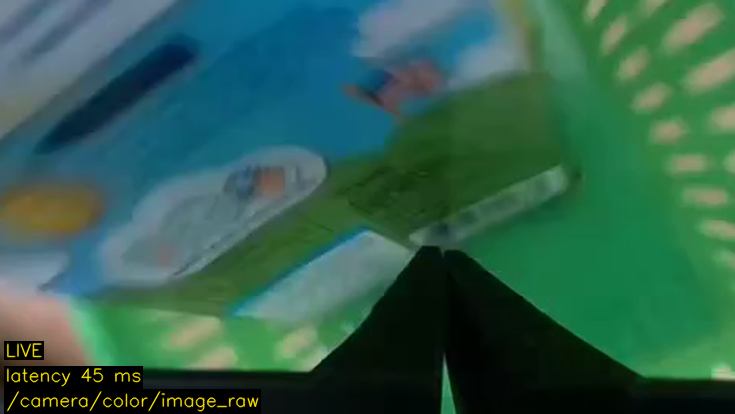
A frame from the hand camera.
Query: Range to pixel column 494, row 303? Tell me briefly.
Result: About 3.1 inches.
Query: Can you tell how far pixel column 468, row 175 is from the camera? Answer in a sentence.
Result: It's roughly 4.7 inches from the lens.
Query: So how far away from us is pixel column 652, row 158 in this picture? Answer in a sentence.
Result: It's roughly 4.4 inches from the lens.
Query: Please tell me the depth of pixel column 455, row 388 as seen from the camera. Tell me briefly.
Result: 3.5 inches.
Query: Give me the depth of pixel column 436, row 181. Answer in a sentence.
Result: Pixel column 436, row 181 sits about 4.8 inches away.
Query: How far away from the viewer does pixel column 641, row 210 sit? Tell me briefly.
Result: Maybe 4.5 inches.
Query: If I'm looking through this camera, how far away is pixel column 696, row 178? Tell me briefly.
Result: About 4.3 inches from the camera.
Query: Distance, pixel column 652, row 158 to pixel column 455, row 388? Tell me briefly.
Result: Around 2.7 inches.
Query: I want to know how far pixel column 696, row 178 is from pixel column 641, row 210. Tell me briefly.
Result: Best guess: 0.5 inches.
